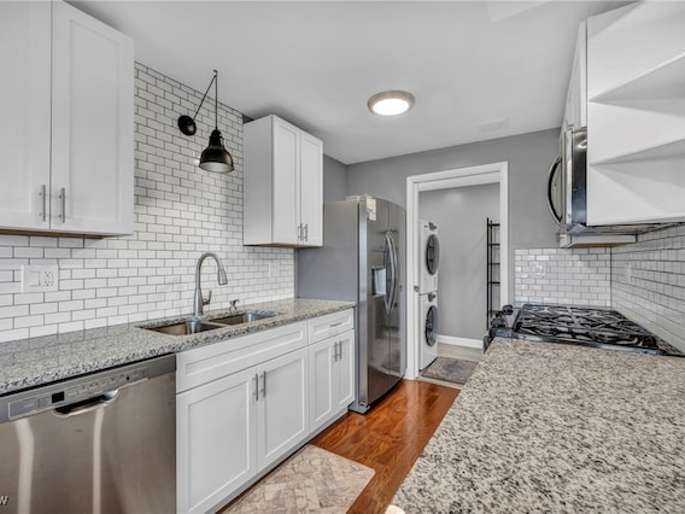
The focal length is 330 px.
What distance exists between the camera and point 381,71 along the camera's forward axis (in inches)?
81.0

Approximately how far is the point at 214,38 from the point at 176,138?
0.68 metres

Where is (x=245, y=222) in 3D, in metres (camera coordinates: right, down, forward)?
(-0.77, -0.27, 2.58)

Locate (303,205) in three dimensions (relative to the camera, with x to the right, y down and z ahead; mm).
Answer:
(-328, -420, 2720)

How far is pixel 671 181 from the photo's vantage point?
1.24m

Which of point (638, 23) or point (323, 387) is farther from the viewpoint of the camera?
point (323, 387)

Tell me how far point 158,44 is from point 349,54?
1035 mm

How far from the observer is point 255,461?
5.94ft

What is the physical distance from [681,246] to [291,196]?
2.16 meters

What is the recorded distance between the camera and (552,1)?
151 cm

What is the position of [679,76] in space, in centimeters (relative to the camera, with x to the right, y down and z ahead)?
(108, -58, 112)

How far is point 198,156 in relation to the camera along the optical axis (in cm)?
225

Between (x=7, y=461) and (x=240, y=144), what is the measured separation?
7.28 feet

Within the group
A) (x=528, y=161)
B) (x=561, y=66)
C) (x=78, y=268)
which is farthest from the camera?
(x=528, y=161)

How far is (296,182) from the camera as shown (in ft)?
8.70

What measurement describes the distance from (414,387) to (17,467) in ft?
9.76

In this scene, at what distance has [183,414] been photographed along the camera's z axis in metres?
1.46

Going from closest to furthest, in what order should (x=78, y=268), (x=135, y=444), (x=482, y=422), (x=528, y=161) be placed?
1. (x=482, y=422)
2. (x=135, y=444)
3. (x=78, y=268)
4. (x=528, y=161)

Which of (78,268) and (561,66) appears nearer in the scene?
(78,268)

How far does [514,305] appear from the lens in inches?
113

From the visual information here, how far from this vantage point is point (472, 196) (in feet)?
15.4

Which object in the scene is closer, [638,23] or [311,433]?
[638,23]

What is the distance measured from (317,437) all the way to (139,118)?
7.88 feet
